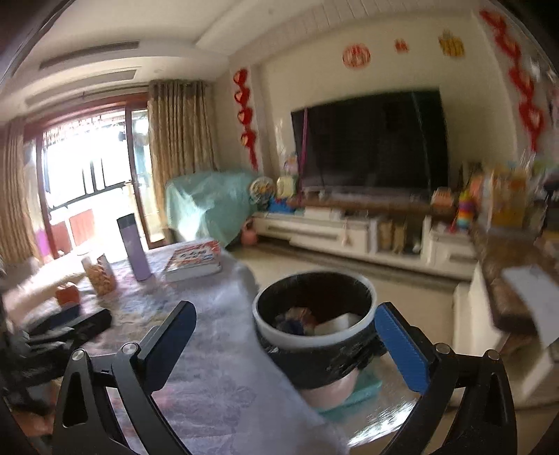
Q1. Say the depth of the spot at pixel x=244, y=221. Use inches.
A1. 79.9 inches, roughly.

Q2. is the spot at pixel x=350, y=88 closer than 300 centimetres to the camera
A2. Yes

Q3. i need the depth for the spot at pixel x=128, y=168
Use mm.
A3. 2017 millimetres from the camera.

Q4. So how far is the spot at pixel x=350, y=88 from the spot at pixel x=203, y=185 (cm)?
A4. I'd say 172.1 centimetres.

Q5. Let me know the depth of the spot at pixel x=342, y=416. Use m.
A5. About 0.356 metres.

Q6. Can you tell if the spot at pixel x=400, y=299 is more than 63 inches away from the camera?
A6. No

